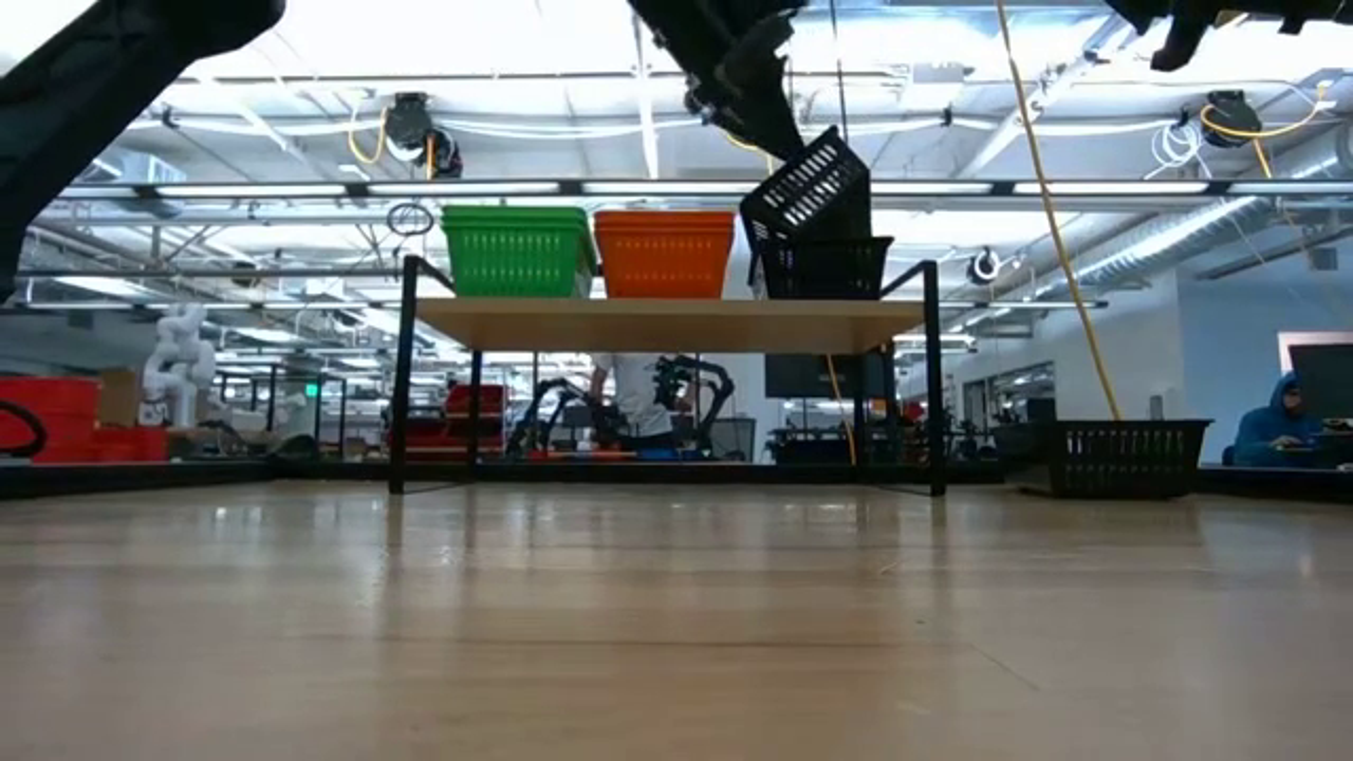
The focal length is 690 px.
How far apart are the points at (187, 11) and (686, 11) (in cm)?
32.1
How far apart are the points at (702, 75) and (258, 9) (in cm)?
30.6
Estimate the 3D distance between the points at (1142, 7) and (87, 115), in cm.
64.5
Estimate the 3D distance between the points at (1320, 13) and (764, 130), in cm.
32.9
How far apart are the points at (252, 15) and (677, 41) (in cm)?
29.0
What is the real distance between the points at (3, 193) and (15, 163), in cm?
1.9
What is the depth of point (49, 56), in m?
0.392
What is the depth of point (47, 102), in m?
0.389
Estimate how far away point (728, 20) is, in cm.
52.4
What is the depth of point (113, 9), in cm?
40.4
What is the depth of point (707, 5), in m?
0.515
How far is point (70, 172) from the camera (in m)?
0.418
